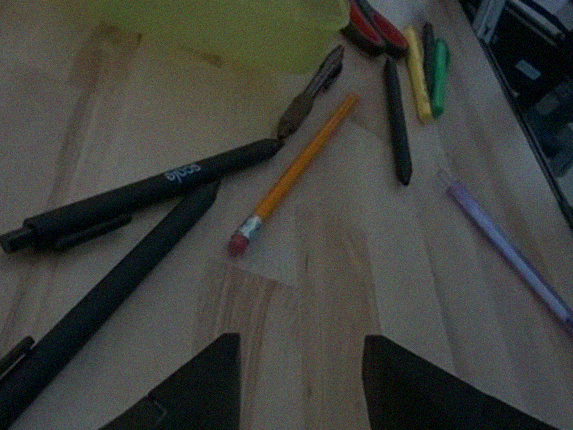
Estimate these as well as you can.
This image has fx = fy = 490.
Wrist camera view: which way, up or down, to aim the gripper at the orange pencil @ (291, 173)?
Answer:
up
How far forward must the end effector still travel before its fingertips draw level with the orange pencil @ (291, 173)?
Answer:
14.2cm
